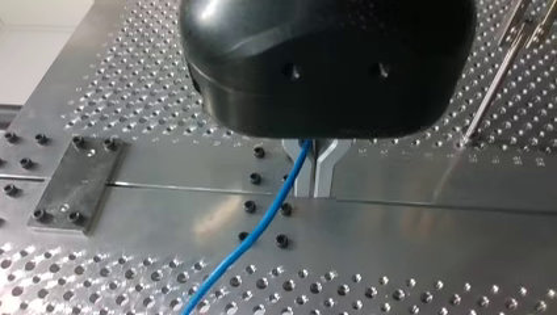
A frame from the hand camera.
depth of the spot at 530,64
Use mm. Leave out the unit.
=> 448
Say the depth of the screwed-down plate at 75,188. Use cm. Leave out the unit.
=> 34.8
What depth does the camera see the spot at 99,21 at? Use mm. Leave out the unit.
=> 509
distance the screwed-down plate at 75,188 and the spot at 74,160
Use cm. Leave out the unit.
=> 3.3
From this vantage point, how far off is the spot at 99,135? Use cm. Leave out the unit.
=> 39.1
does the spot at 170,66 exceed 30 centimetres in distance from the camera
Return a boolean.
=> true
